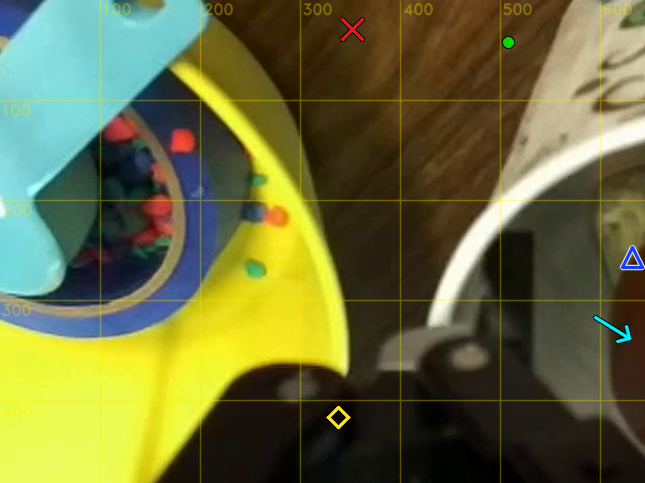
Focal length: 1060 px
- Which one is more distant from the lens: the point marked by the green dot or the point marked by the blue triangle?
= point marked by the green dot
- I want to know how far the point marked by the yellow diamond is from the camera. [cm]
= 11.4
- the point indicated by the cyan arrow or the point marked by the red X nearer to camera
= point indicated by the cyan arrow
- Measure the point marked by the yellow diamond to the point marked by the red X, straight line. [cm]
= 16.5
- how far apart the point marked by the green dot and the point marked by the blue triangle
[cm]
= 10.7
